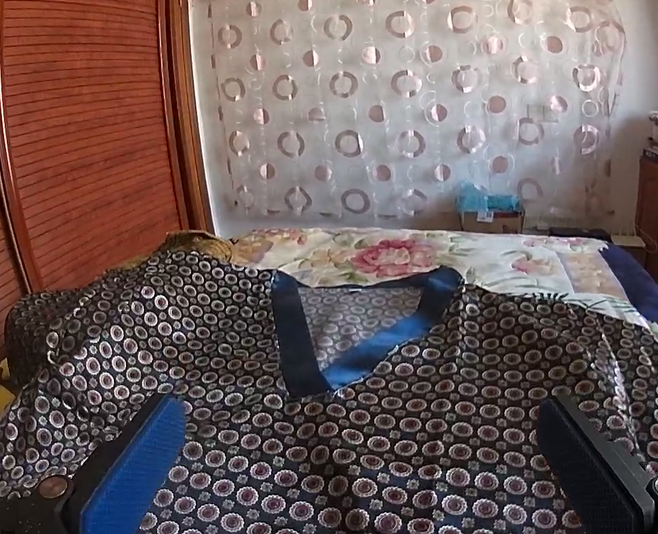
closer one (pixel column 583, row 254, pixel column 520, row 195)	Pixel column 583, row 254.
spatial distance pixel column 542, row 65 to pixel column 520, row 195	67.8 centimeters.
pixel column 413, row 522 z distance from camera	20.7 centimeters.
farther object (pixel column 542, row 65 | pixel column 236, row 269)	Pixel column 542, row 65.
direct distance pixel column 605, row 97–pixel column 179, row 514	223.1 centimeters.
